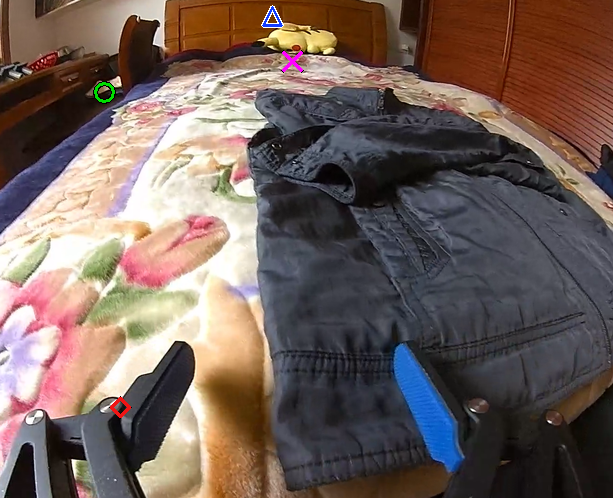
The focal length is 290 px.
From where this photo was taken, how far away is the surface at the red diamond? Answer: 61 mm
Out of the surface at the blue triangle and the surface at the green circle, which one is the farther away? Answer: The surface at the blue triangle
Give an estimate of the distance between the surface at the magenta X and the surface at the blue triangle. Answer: 480 mm
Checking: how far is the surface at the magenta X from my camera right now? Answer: 1297 mm
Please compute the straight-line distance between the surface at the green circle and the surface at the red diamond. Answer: 1562 mm
